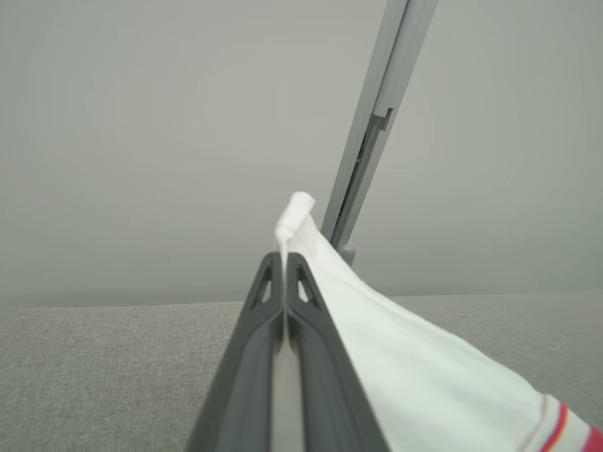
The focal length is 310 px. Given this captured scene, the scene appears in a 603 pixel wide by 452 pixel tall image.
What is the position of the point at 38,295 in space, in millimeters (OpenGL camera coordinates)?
(-449, -119, -493)

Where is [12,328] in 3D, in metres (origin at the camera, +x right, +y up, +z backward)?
(-0.202, -0.071, -0.198)

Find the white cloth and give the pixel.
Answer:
[423,370]

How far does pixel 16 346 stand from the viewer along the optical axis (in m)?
0.18

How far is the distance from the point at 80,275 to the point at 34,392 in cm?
38.4

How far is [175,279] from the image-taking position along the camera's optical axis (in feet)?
1.73

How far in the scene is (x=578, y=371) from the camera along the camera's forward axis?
0.28 meters

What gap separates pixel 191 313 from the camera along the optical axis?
0.25 m

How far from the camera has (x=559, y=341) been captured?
32.4cm

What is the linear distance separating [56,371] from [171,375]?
69 mm

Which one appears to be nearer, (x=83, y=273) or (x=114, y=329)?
(x=114, y=329)

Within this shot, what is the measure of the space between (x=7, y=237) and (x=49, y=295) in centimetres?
13.0

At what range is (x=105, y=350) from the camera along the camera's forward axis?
0.20 meters

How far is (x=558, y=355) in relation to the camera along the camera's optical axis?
29.9 centimetres

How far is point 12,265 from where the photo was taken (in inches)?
17.48

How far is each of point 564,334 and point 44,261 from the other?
2.329 feet

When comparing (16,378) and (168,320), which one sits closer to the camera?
(16,378)
